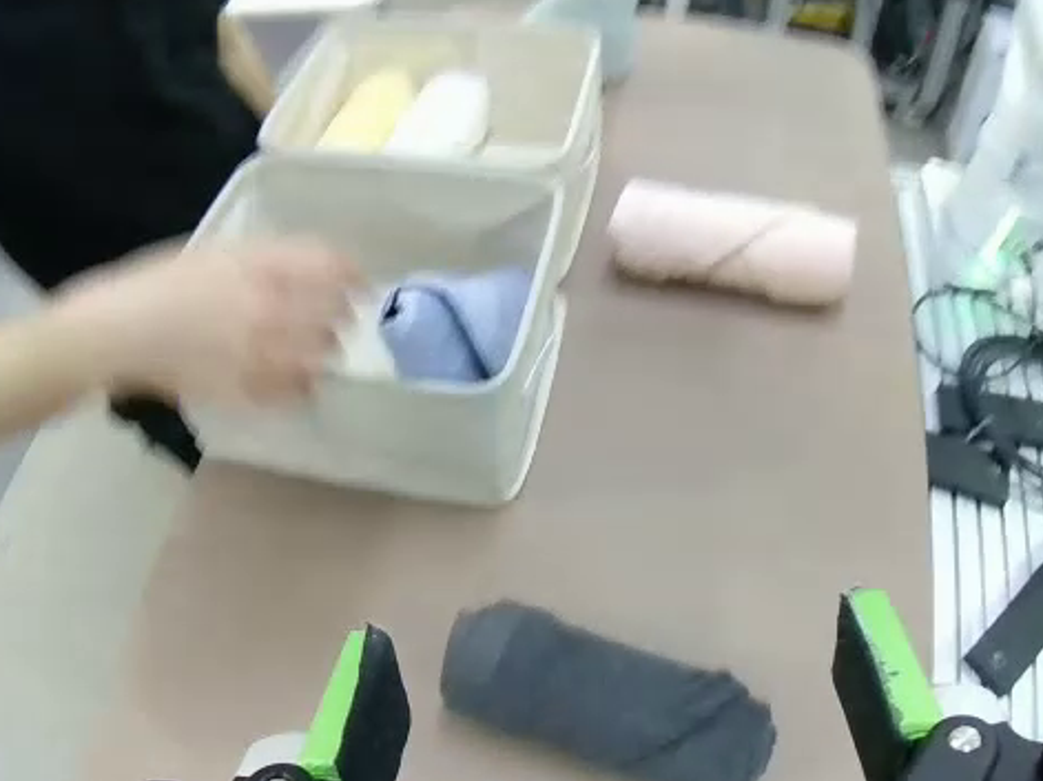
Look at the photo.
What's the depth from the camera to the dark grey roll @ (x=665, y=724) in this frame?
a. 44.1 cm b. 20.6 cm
a.
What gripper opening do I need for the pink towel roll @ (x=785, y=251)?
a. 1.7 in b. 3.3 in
b.
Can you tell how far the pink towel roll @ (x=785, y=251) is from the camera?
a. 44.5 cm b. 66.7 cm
b.
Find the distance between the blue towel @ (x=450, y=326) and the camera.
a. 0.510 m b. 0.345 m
a.
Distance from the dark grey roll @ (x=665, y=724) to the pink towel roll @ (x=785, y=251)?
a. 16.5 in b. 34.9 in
a.
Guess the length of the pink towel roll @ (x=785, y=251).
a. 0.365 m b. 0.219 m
b.
